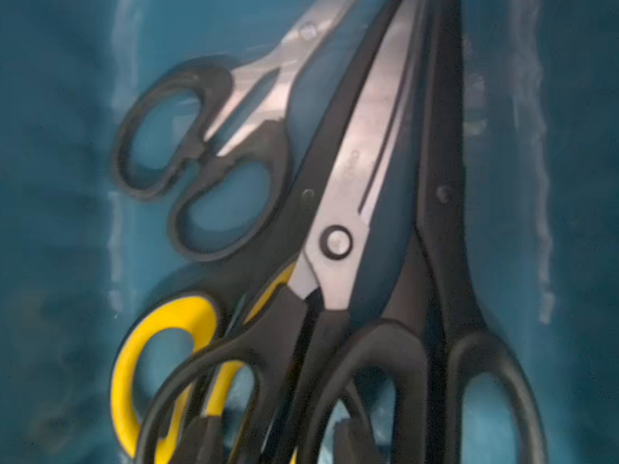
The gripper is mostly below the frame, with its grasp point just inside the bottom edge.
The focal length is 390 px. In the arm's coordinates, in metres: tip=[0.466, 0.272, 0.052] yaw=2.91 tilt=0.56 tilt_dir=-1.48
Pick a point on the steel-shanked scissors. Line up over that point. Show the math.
Steel-shanked scissors: at (222, 88)
Spot straight below the gripper: (289, 409)
Error right in the image ≈ -0.023 m
Error up in the image ≈ 0.095 m
Image right, in the arm's axes = (cos(yaw), sin(yaw)) = (cos(2.91), sin(2.91)) = (-0.973, 0.230)
Image up, in the arm's axes = (-sin(yaw), cos(yaw)) = (-0.230, -0.973)
Move = error right × image right + error up × image up = -0.023 × (-0.973, 0.230) + 0.095 × (-0.230, -0.973) = (0.001, -0.098) m
Goal = tip + move = (0.466, 0.272) + (0.001, -0.098) = (0.467, 0.174) m
Distance to move = √(0.001² + (-0.098)²) = 0.098 m
Already lined up (within 0.02 m)? 0.098 ≥ 0.02, so no
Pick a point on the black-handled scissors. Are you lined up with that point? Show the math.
Black-handled scissors: at (287, 343)
Spot straight below the gripper: (289, 409)
Error right in the image ≈ 0.000 m
Error up in the image ≈ 0.018 m
Image right, in the arm's axes = (cos(yaw), sin(yaw)) = (cos(2.91), sin(2.91)) = (-0.973, 0.230)
Image up, in the arm's axes = (-sin(yaw), cos(yaw)) = (-0.230, -0.973)
Move = error right × image right + error up × image up = 0.000 × (-0.973, 0.230) + 0.018 × (-0.230, -0.973) = (-0.004, -0.018) m
Goal = tip + move = (0.466, 0.272) + (-0.004, -0.018) = (0.462, 0.254) m
Distance to move = √((-0.004)² + (-0.018)²) = 0.018 m
Lined up (within 0.02 m)? 0.018 < 0.02, so yes
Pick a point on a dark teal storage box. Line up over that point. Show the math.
Dark teal storage box: at (66, 39)
Spot straight below the gripper: (289, 409)
Error right in the image ≈ -0.075 m
Error up in the image ≈ 0.110 m
Image right, in the arm's axes = (cos(yaw), sin(yaw)) = (cos(2.91), sin(2.91)) = (-0.973, 0.230)
Image up, in the arm's axes = (-sin(yaw), cos(yaw)) = (-0.230, -0.973)
Move = error right × image right + error up × image up = -0.075 × (-0.973, 0.230) + 0.110 × (-0.230, -0.973) = (0.048, -0.124) m
Goal = tip + move = (0.466, 0.272) + (0.048, -0.124) = (0.514, 0.148) m
Distance to move = √(0.048² + (-0.124)²) = 0.133 m
Already lined up (within 0.02 m)? 0.133 ≥ 0.02, so no
